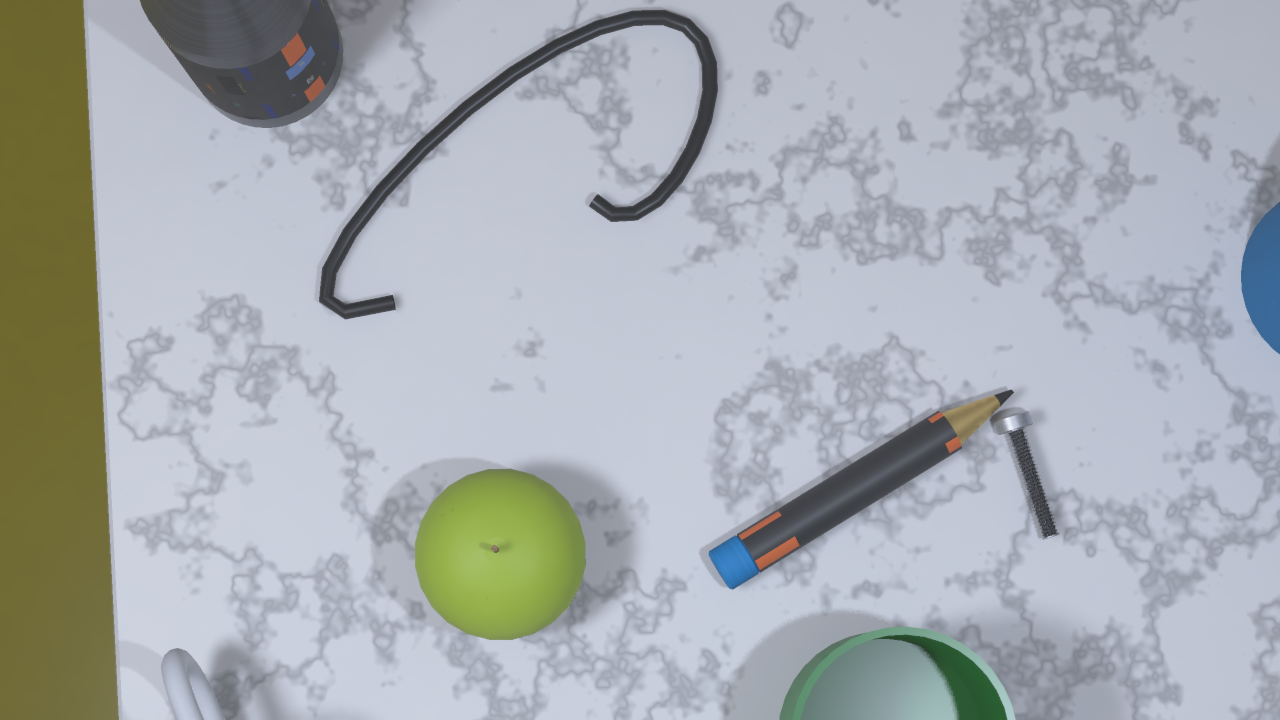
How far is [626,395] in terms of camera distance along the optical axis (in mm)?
991

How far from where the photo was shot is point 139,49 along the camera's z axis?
101.1 cm

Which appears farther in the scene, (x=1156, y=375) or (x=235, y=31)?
(x=1156, y=375)

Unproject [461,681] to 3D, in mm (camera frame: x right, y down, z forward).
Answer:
(-73, 132, 974)

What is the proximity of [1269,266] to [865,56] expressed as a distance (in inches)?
7.51

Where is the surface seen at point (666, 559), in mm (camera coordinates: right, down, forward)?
(11, 83, 981)

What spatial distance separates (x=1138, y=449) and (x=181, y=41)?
42.2 cm

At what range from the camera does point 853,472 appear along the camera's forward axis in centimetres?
96.9

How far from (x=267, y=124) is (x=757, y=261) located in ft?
0.703

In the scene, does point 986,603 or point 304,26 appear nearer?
point 304,26

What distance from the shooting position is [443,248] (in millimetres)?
999

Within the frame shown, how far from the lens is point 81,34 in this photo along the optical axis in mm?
1815

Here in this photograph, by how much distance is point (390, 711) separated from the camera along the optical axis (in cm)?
97.3

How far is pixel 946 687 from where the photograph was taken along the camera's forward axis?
97.0cm

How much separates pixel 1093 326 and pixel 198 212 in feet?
1.246

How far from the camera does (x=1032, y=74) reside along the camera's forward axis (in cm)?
101.0
